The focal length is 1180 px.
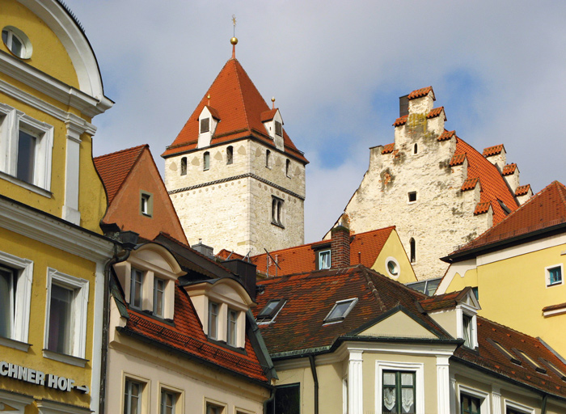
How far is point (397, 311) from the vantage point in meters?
24.0

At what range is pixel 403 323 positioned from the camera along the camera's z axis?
23.9 meters

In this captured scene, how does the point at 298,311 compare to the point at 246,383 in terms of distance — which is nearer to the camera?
the point at 246,383

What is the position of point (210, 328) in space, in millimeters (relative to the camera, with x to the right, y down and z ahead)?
(-1398, 2351, 22859)

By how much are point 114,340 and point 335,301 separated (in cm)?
821

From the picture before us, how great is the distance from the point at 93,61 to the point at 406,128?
1607 inches

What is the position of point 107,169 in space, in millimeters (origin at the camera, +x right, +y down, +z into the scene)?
(-4263, -916, 28812)

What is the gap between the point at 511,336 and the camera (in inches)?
1249

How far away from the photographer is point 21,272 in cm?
1789

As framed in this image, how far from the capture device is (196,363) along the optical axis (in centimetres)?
2139

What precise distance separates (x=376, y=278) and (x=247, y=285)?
303 cm

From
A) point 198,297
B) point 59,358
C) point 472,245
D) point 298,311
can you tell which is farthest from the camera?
point 472,245

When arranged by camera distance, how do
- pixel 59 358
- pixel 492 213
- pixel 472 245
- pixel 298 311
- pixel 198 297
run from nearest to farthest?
pixel 59 358
pixel 198 297
pixel 298 311
pixel 472 245
pixel 492 213

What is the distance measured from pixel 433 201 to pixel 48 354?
4079cm

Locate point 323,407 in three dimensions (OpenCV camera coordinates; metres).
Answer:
(0.84, 4.12, 24.25)

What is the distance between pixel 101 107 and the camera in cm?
2011

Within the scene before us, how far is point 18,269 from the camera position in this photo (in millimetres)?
17875

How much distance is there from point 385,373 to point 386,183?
118ft

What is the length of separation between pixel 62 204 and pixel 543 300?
20184 millimetres

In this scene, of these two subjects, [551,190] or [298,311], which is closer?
[298,311]

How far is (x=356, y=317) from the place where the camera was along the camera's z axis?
2511cm

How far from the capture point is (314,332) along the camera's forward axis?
83.4ft
